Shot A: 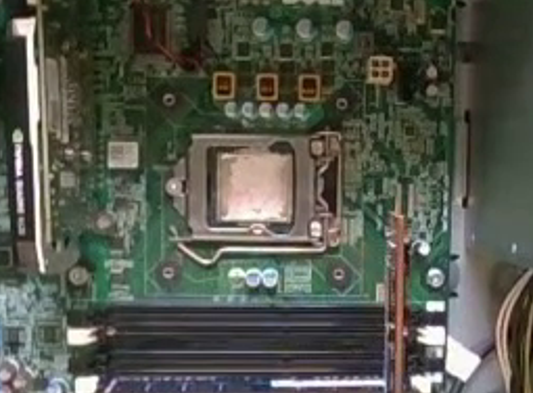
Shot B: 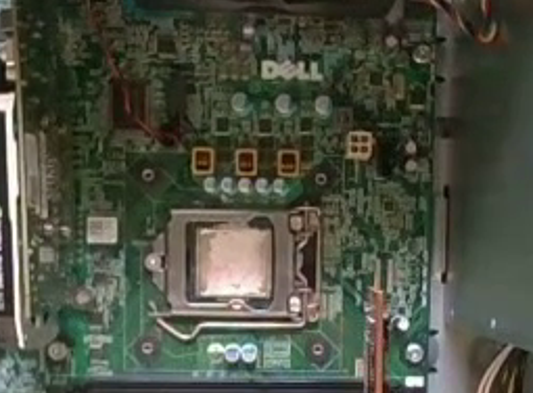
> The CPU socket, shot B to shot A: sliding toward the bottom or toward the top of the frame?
Toward the top.
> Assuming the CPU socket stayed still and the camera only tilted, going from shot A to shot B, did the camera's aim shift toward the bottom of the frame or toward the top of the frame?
Toward the top of the frame.
